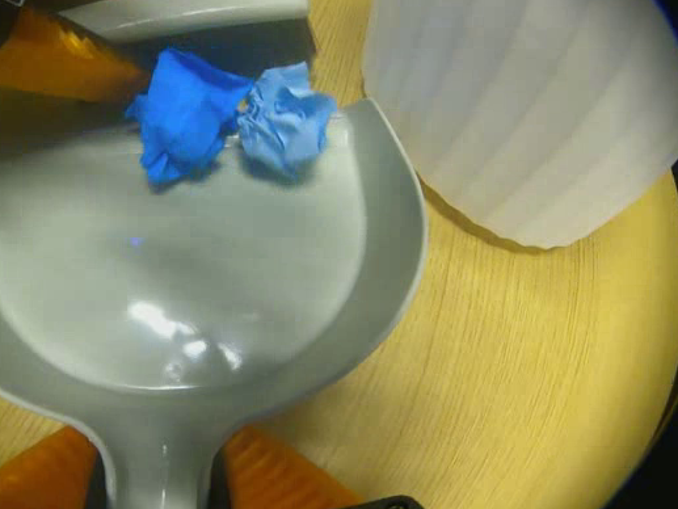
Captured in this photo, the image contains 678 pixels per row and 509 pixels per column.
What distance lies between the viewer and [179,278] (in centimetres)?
16.8

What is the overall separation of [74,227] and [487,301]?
233mm

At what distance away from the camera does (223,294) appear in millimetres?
172

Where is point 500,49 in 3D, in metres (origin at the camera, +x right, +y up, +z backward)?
(0.073, 0.086, -0.141)

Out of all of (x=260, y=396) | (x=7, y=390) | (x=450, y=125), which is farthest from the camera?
(x=450, y=125)

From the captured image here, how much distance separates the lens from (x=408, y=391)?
0.215 metres

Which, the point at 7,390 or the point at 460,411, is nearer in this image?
the point at 7,390

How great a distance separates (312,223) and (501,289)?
139 mm

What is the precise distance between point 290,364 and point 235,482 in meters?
0.070

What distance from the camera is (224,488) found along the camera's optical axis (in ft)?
0.312

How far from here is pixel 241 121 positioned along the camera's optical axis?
0.589ft

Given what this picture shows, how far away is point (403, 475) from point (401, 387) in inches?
2.18

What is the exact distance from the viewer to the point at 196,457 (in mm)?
113

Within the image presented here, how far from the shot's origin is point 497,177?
0.650 ft

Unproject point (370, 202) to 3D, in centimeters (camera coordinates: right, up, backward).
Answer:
(1.5, 2.7, -19.6)

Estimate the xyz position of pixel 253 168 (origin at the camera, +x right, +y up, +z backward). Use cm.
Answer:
(-3.9, 4.6, -19.1)

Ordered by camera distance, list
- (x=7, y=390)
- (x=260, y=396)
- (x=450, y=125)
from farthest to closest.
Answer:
(x=450, y=125)
(x=260, y=396)
(x=7, y=390)

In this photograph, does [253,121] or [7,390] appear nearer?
[7,390]

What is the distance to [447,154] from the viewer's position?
21.2 cm

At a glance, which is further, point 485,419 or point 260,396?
point 485,419

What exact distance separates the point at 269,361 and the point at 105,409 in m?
0.069

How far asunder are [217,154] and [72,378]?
0.129 m

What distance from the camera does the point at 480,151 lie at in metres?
0.193
